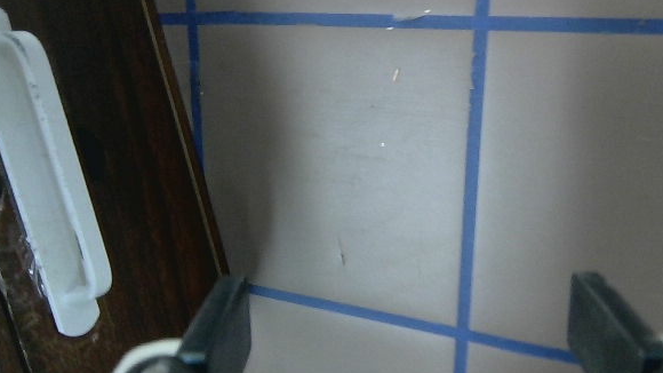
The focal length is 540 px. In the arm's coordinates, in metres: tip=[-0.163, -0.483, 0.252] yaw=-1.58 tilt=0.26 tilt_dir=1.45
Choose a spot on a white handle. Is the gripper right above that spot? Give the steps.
White handle: at (31, 124)
Going straight down, the gripper lands at: (478, 152)
Offset right in the picture ~ -0.238 m
Offset up in the picture ~ 0.034 m
Picture right, in the arm's axes = (cos(yaw), sin(yaw)) = (cos(-1.58), sin(-1.58)) = (-0.009, -1.000)
Picture up, in the arm's axes = (-sin(yaw), cos(yaw)) = (1.000, -0.009)
Move = offset right * picture right + offset up * picture up = -0.238 * (-0.009, -1.000) + 0.034 * (1.000, -0.009) = (0.036, 0.238) m
Target = tip + move = (-0.163, -0.483) + (0.036, 0.238) = (-0.127, -0.245) m
Length of the move = sqrt(0.036**2 + 0.238**2) = 0.241 m
Lined up (within 0.02 m)? 0.241 >= 0.02, so no
